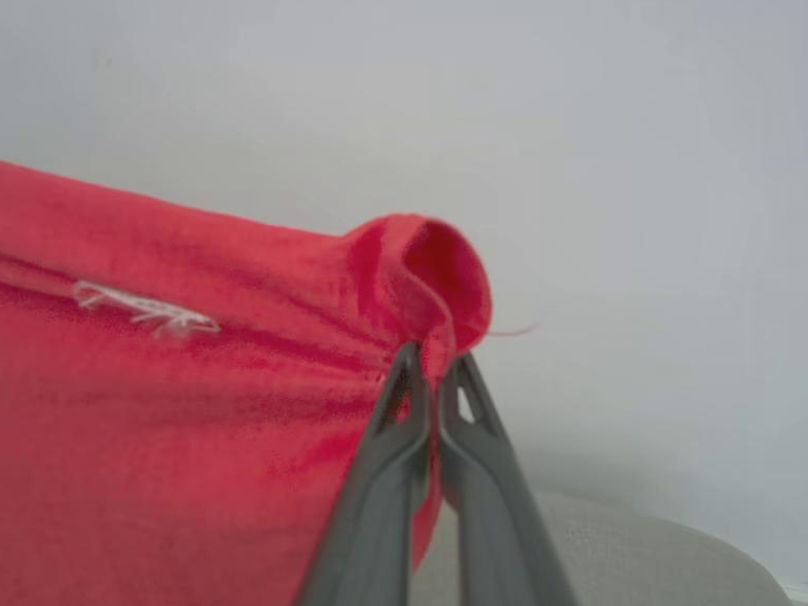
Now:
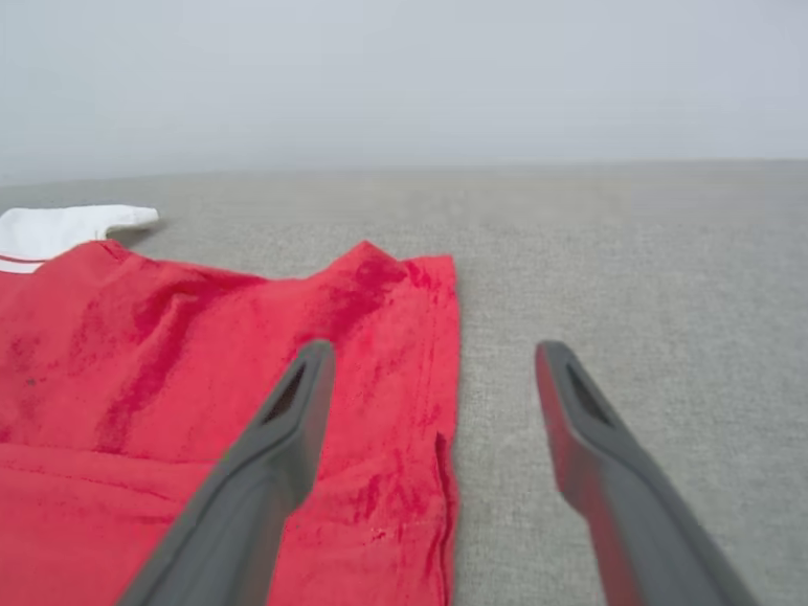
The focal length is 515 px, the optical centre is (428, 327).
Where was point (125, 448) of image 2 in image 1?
out of view
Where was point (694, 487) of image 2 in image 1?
out of view
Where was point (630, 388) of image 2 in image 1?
out of view
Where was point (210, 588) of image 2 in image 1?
on the gripper
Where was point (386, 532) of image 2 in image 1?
out of view
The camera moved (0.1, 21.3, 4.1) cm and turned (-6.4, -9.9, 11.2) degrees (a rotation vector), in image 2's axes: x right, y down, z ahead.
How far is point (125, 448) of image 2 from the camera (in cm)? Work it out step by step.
Match in image 1: out of view, so can't triangulate
Depth ~ 22.3 cm
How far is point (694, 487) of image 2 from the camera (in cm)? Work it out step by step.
Match in image 1: out of view, so can't triangulate
Depth ~ 18.9 cm
